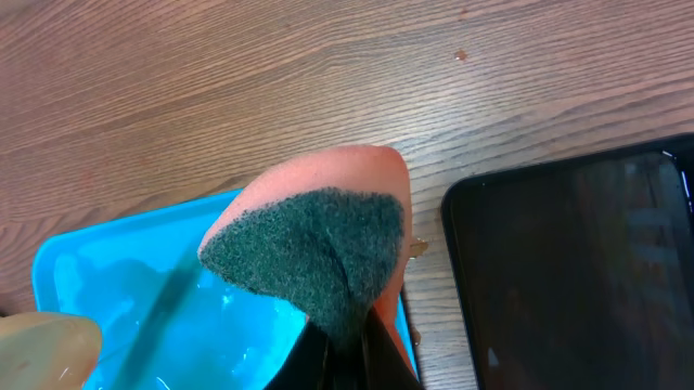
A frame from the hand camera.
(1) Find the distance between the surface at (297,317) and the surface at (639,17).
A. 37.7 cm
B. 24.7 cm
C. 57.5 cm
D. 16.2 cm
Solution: A.
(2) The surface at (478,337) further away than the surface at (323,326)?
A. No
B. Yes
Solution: B.
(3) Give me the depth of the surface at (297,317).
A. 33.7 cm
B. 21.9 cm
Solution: A.
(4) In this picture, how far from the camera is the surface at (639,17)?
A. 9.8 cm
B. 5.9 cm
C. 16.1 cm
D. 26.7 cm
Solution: D.
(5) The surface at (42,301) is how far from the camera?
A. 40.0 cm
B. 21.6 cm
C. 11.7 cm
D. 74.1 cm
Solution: A.
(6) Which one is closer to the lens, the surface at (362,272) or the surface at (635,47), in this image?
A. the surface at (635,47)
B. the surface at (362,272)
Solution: B.
